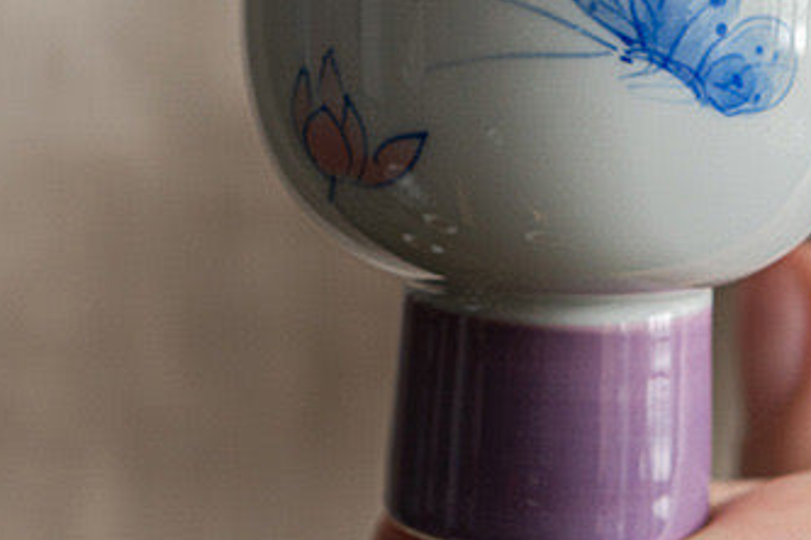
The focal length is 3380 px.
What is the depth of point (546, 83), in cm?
30.5
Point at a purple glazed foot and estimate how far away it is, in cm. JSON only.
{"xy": [554, 426], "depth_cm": 33.0}
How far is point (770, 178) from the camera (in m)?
0.317
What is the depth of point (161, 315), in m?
0.419
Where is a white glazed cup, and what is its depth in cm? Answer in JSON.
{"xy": [561, 64], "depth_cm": 30.4}
